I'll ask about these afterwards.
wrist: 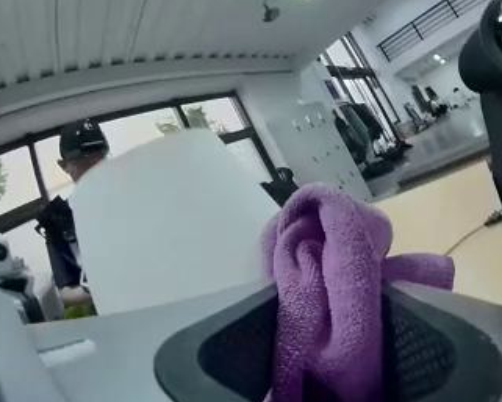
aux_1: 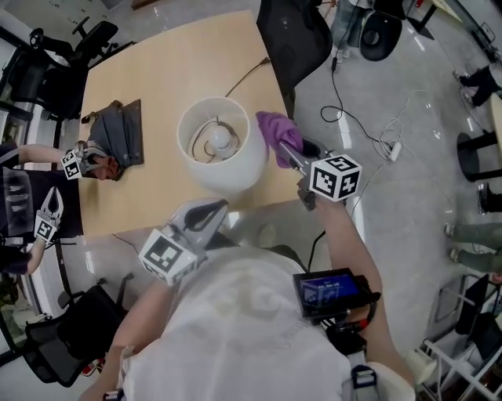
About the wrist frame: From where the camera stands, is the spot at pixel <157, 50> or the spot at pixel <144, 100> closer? The spot at pixel <157, 50>, it seems.
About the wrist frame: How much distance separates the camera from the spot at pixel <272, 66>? Estimated at 3.42 metres.
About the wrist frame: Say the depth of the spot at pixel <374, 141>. I'd estimate 3.74 metres.
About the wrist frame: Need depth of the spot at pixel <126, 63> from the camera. It's 2.28 metres away.
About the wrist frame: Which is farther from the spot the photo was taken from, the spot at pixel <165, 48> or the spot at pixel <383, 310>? That's the spot at pixel <165, 48>.
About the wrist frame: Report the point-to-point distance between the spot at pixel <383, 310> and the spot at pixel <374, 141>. 4.37 metres or so.
